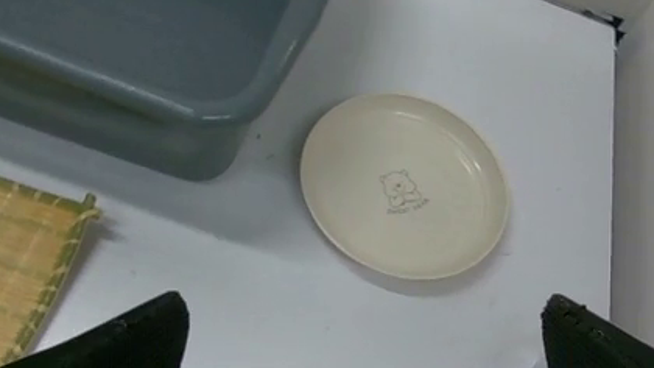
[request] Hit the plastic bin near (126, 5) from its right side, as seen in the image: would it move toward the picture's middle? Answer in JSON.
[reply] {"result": "no"}
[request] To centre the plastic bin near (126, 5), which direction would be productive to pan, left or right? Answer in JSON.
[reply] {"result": "left"}
